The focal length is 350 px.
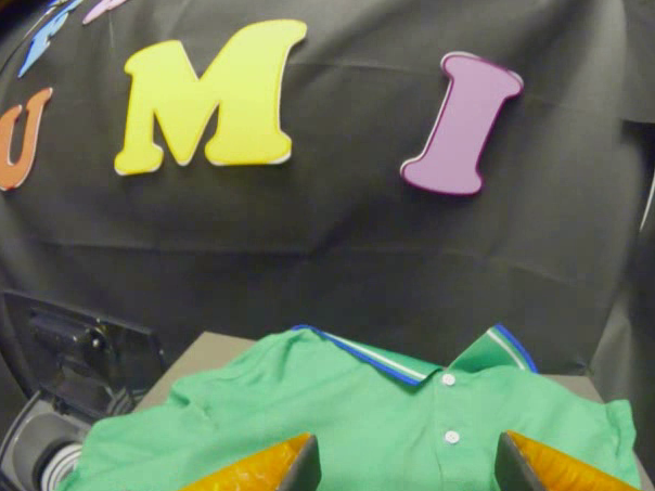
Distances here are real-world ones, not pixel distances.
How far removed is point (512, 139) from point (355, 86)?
0.26 m

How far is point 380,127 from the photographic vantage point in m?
0.51

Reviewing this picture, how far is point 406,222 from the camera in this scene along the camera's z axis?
559 millimetres

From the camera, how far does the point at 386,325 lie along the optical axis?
63.1cm

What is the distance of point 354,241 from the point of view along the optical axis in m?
0.59

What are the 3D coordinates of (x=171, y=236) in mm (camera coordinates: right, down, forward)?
(-304, -31, 629)

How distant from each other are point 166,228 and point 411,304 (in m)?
0.49

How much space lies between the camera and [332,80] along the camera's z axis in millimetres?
492

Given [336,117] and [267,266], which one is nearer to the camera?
[336,117]

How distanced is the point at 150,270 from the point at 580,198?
816mm

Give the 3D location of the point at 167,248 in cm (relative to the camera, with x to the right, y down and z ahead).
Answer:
(-32.0, -0.6, 64.2)

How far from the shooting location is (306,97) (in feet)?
1.66

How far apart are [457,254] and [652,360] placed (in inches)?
15.70

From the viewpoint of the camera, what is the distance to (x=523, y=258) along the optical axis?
1.679 ft

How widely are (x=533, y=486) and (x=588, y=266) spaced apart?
551 millimetres

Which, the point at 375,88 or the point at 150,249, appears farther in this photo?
the point at 150,249

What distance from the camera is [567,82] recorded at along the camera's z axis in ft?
1.34

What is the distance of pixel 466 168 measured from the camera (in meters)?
0.51

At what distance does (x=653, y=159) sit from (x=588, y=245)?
229mm

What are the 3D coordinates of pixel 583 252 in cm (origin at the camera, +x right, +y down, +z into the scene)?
(41.9, -0.5, 46.8)

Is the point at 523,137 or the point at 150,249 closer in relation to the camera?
the point at 523,137
